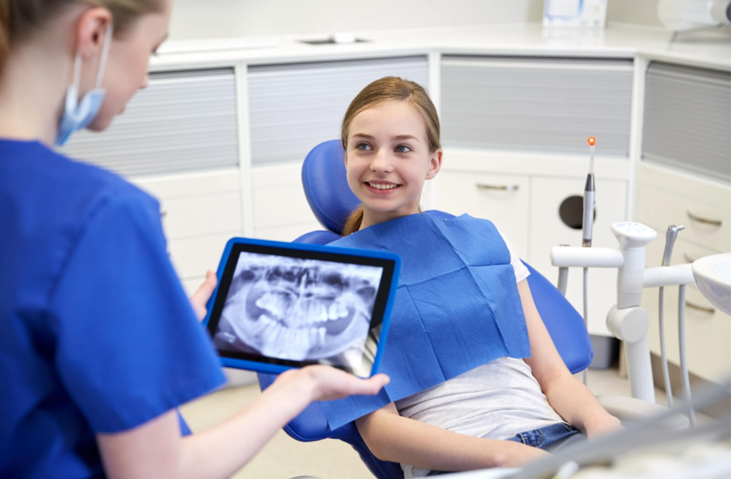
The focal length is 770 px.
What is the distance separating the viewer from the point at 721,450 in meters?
0.50

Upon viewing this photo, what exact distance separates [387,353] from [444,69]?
1.54 metres

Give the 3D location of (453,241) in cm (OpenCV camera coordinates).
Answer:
(16, 0, 138)

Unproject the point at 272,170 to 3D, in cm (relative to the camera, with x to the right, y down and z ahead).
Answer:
(-30, -22, 247)

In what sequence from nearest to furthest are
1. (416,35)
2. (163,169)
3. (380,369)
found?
(380,369) → (163,169) → (416,35)

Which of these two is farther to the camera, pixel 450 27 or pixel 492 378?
pixel 450 27

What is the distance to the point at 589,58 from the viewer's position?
2.43 meters

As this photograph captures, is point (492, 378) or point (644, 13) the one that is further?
point (644, 13)

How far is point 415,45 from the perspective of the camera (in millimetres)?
2521

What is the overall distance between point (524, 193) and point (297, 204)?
755 mm

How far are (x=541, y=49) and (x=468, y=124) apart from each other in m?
0.34

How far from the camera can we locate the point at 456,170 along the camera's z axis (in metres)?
2.65

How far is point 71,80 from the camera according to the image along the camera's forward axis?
2.13 feet

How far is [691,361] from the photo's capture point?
2.32 m

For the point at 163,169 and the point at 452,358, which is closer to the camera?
the point at 452,358

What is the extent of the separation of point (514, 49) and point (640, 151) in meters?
0.51

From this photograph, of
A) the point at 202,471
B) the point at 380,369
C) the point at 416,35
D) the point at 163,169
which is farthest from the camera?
the point at 416,35

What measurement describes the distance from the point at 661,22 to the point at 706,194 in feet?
3.40

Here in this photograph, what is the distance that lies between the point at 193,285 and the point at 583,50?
4.70 ft

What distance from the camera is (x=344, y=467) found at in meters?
2.19

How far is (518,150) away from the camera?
2.58 metres

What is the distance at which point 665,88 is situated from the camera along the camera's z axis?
2287 millimetres

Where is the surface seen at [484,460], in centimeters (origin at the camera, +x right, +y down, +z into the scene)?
(17, 32, 110)
